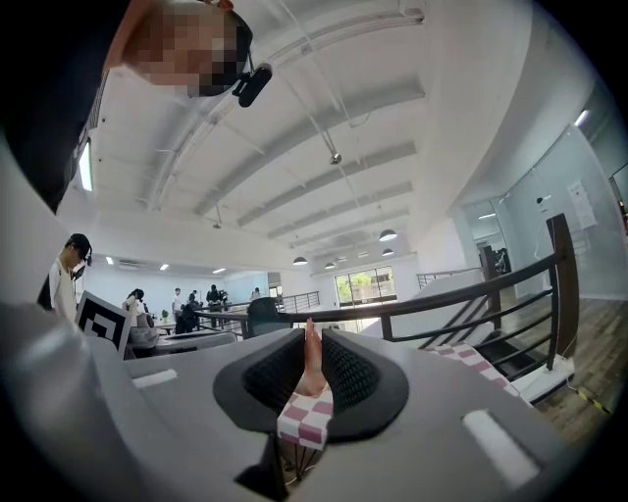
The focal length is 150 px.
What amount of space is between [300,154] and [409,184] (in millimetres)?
3367

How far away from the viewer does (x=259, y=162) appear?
2.452 metres

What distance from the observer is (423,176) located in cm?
291.3

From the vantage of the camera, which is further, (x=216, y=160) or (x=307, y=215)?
(x=307, y=215)

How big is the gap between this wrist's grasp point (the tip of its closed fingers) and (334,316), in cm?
95.7

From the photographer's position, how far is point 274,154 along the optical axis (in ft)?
7.620

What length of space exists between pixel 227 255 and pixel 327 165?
152.81 inches

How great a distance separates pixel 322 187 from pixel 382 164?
5.009 feet

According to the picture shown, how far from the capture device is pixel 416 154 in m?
2.608

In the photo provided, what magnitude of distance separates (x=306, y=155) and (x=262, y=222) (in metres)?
2.832

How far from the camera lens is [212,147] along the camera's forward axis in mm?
1894

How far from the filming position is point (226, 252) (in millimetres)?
4287

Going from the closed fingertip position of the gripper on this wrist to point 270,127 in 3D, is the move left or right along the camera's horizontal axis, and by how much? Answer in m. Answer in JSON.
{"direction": "left", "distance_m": 0.702}

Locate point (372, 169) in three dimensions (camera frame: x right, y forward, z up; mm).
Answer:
(1392, 3124, 2053)

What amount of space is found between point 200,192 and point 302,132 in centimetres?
262.6

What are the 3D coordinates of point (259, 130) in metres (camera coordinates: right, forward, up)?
(-0.887, 1.911, 2.015)

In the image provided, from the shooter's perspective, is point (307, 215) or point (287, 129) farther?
point (307, 215)

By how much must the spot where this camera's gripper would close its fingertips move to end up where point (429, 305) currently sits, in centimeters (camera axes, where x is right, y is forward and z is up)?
(67.9, 60.6, -24.3)

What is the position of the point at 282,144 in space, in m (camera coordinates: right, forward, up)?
(-0.566, 2.233, 1.948)

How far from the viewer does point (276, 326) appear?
1.001 m

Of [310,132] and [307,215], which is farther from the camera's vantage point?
[307,215]

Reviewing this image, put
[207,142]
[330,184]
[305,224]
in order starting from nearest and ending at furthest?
[207,142]
[330,184]
[305,224]

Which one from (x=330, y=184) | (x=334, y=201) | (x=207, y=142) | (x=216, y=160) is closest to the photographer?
(x=207, y=142)

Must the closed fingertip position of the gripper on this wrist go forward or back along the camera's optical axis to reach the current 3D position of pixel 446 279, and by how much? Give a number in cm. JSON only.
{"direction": "forward", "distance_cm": 158.7}

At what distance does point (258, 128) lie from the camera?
6.146ft

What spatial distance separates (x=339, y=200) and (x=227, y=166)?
318.0cm

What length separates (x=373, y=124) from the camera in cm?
203.7
